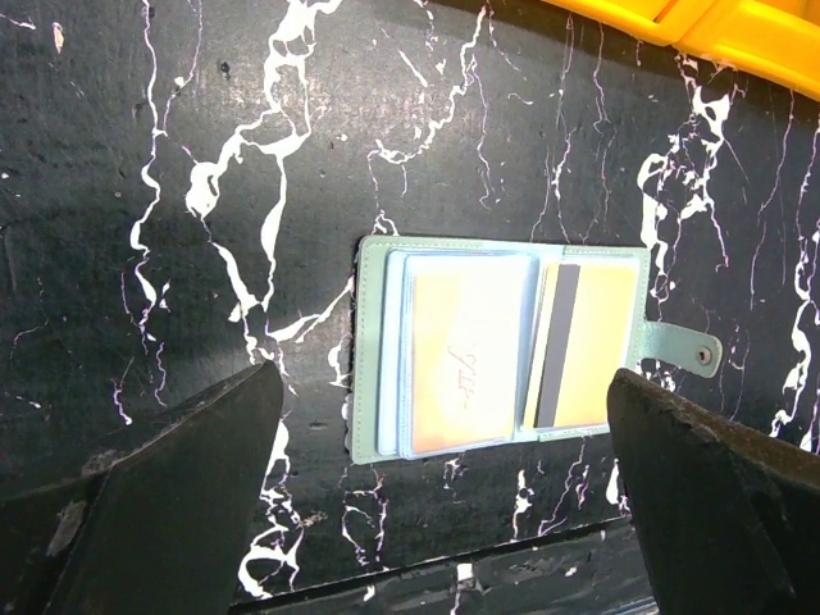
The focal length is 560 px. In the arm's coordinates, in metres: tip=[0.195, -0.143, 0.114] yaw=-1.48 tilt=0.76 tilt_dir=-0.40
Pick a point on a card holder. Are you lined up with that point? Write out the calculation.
Card holder: pixel (501, 323)
Going straight down, the gripper lands at: (346, 307)
Gap right in the image ≈ 0.072 m
Gap up in the image ≈ -0.013 m
Image right, in the arm's axes = (cos(yaw), sin(yaw)) = (cos(-1.48), sin(-1.48)) = (0.091, -0.996)
Image up, in the arm's axes = (-sin(yaw), cos(yaw)) = (0.996, 0.091)
Move = gap right · image right + gap up · image up = 0.072 · (0.091, -0.996) + (-0.013) · (0.996, 0.091) = (-0.006, -0.073) m
Target = tip + move = (0.195, -0.143) + (-0.006, -0.073) = (0.189, -0.216) m
Distance to move = √((-0.006)² + (-0.073)²) = 0.073 m
Lined up (within 0.02 m)? 0.073 ≥ 0.02, so no
